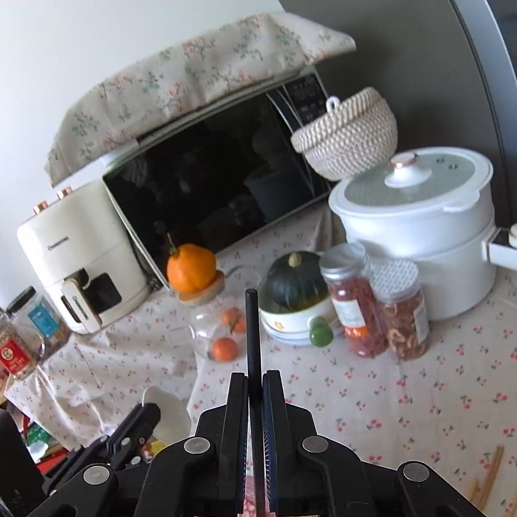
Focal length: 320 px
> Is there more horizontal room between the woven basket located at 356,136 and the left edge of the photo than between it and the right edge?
Yes.
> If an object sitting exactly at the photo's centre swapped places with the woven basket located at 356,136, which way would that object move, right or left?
Right.
